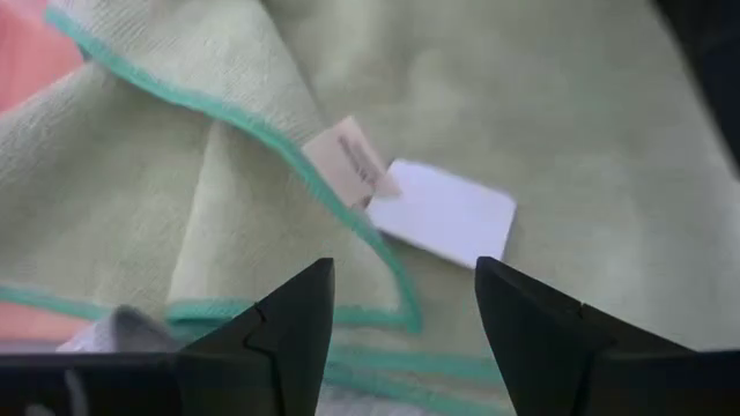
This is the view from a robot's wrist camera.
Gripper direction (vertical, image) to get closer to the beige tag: up.
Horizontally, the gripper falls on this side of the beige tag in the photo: right
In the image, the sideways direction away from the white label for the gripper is left.
